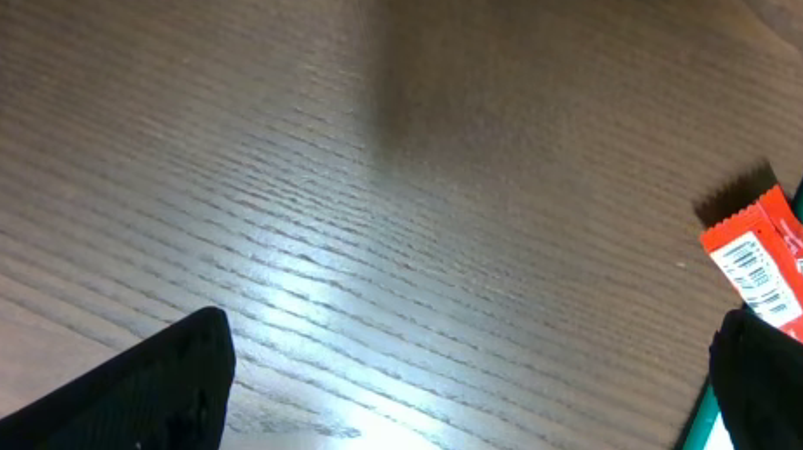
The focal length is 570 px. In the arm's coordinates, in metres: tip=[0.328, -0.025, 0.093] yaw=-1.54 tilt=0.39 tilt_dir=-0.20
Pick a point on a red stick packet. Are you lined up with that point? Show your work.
Red stick packet: at (760, 247)
Spot straight below the gripper: (439, 214)
Gap right in the image ≈ 0.108 m
Gap up in the image ≈ -0.009 m
Image right, in the arm's axes = (cos(yaw), sin(yaw)) = (cos(-1.54), sin(-1.54)) = (0.031, -1.000)
Image up, in the arm's axes = (-sin(yaw), cos(yaw)) = (1.000, 0.031)
Move = gap right * image right + gap up * image up = 0.108 * (0.031, -1.000) + (-0.009) * (1.000, 0.031) = (-0.006, -0.108) m
New position = tip + move = (0.328, -0.025) + (-0.006, -0.108) = (0.322, -0.133) m
Length of the move = sqrt((-0.006)^2 + (-0.108)^2) = 0.108 m
Lined up (within 0.02 m)? 0.108 >= 0.02, so no
